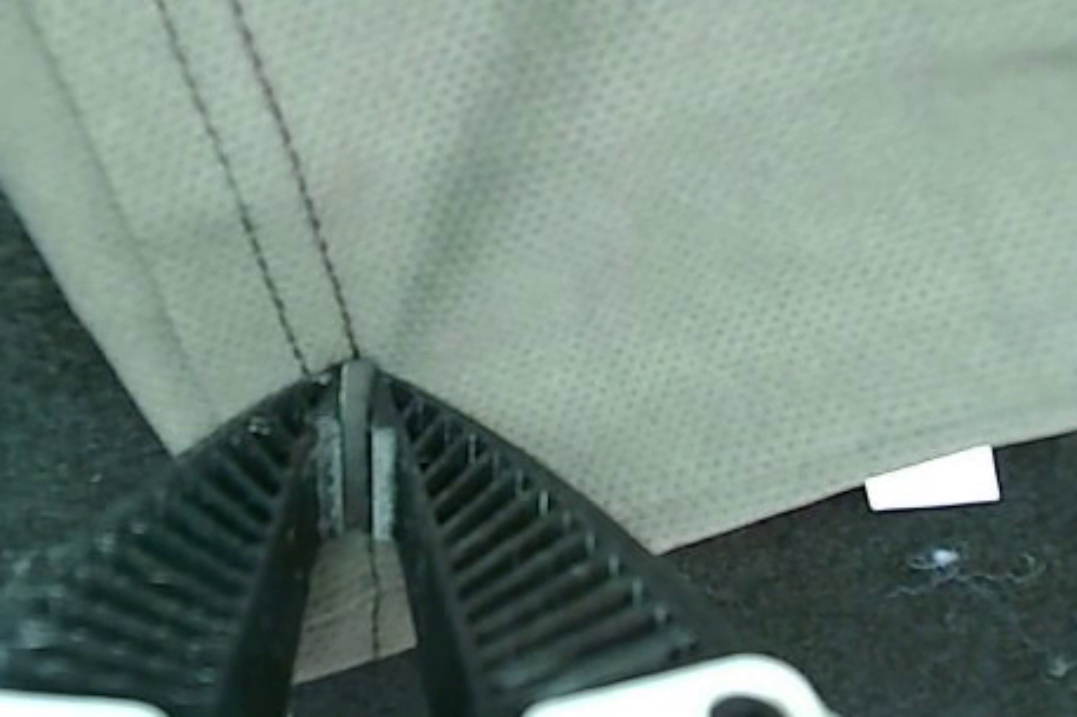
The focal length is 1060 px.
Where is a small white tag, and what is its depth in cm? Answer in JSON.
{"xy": [932, 485], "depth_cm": 16.3}
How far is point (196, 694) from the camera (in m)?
0.095
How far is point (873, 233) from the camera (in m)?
0.147
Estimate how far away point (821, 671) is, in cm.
17.4
